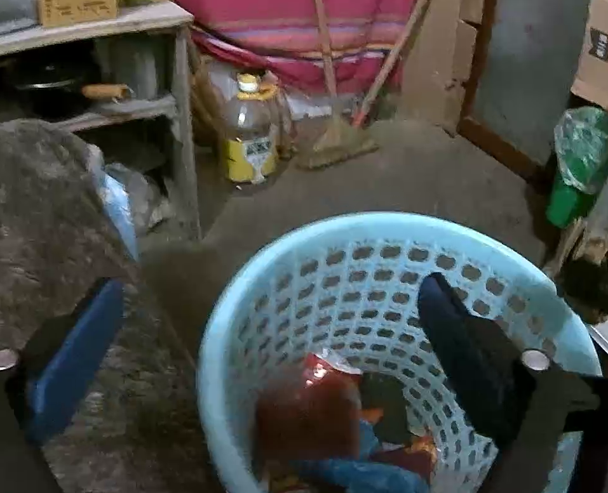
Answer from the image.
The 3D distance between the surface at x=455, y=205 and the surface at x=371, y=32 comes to 70.3 centimetres.
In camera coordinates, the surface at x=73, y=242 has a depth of 24.0 centimetres.
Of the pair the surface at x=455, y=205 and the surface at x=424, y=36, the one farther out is the surface at x=424, y=36.
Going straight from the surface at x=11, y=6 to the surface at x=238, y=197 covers 77.8 centimetres.
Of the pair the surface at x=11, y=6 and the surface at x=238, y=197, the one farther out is the surface at x=238, y=197.
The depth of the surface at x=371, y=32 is 128.1 centimetres.
